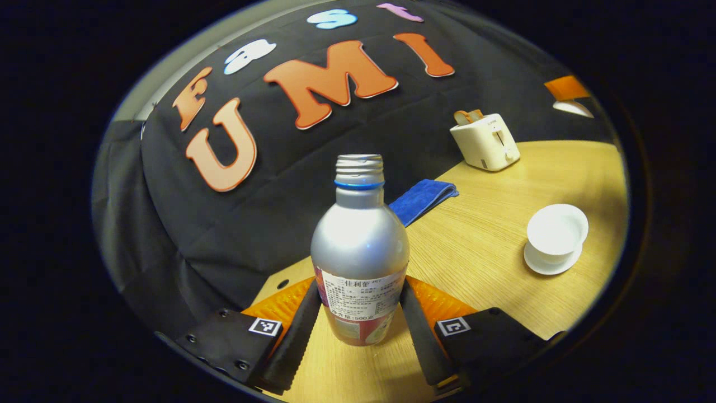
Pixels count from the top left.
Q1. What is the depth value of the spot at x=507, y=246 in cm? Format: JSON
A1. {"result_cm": 17.0}

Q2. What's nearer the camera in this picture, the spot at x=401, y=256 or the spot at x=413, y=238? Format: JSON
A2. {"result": "spot at x=401, y=256"}

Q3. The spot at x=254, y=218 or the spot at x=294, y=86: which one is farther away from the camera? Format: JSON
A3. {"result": "spot at x=254, y=218"}

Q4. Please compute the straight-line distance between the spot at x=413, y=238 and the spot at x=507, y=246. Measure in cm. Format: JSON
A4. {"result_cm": 18.4}

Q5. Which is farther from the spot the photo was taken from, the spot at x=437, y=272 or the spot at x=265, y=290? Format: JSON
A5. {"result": "spot at x=265, y=290"}

